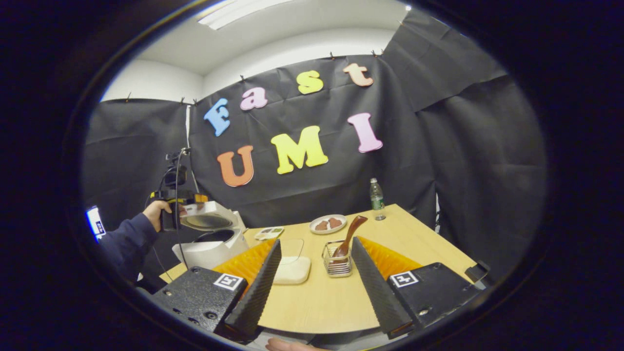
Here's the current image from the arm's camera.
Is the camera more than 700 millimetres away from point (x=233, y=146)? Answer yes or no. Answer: yes
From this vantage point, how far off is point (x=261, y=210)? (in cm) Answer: 103.6
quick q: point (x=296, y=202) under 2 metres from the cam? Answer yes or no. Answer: yes
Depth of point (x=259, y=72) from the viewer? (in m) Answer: 1.025
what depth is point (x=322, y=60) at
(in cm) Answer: 100.4
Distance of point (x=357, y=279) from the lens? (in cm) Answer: 33.8
